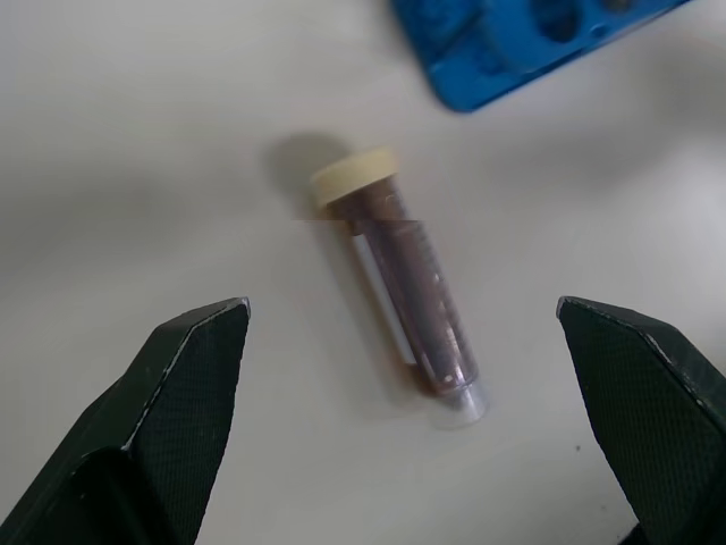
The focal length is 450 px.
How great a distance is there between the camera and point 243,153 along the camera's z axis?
0.188 metres

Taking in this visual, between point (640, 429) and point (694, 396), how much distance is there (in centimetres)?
1.3

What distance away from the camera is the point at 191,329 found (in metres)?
0.074

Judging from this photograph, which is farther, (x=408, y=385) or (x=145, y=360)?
(x=408, y=385)

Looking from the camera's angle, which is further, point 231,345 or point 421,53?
point 421,53

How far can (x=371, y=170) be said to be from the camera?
183mm

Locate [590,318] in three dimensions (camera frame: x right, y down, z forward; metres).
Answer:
(0.045, 0.009, 0.089)

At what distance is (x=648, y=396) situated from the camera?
0.070 meters

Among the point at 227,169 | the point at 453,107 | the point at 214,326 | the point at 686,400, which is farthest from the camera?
the point at 453,107

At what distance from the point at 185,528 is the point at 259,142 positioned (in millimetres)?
157

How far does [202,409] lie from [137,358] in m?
0.014

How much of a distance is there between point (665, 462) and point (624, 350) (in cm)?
1.8

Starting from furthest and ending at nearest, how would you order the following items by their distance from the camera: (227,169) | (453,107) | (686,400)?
(453,107), (227,169), (686,400)

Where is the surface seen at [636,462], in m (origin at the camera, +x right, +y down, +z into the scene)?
(0.045, 0.031, 0.072)

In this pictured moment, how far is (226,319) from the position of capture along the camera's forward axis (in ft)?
0.294

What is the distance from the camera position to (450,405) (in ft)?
0.717

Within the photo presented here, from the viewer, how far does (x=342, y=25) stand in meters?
0.207

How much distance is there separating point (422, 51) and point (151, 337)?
0.638ft

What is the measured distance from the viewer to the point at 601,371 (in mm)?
84

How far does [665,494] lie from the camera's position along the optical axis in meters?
0.066

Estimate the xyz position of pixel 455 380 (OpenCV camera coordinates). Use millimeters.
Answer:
(42, 49, 205)

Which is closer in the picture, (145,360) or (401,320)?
(145,360)
